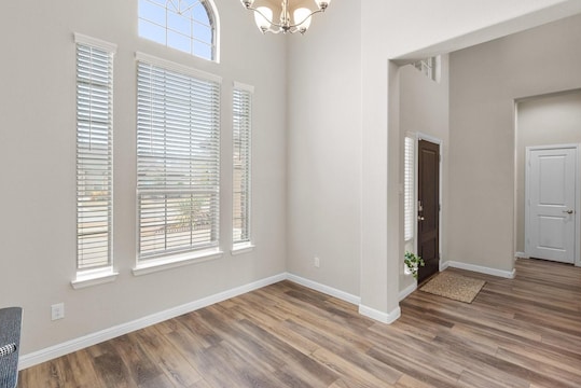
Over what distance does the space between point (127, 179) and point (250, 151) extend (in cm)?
144

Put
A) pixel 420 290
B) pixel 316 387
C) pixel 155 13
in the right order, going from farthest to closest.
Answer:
1. pixel 420 290
2. pixel 155 13
3. pixel 316 387

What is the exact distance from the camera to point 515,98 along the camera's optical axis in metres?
4.24

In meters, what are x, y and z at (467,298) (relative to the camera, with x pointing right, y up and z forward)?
(2.15, -1.26, 3.63)

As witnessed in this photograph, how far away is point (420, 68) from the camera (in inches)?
164

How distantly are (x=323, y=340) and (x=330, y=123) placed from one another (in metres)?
2.39

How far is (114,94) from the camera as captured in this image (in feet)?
8.89

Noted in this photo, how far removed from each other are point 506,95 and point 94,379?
18.8 feet

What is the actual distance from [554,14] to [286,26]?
6.23 feet

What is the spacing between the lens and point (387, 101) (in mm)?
2904

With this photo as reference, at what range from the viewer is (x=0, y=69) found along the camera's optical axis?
87.6 inches

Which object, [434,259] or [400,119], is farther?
[434,259]

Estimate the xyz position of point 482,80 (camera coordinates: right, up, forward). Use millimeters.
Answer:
(2962, 1757, 4516)

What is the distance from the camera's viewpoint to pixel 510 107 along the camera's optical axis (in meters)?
4.29

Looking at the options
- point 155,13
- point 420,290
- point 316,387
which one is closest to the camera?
point 316,387

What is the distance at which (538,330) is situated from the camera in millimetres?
2833

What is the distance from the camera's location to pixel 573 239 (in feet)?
16.3

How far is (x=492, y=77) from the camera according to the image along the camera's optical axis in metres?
4.43

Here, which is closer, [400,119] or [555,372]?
[555,372]

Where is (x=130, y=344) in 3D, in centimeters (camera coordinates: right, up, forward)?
(-138, -130, 271)

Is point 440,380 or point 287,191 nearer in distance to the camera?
point 440,380

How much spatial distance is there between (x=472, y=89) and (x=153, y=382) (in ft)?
17.8

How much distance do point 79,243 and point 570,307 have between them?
505cm
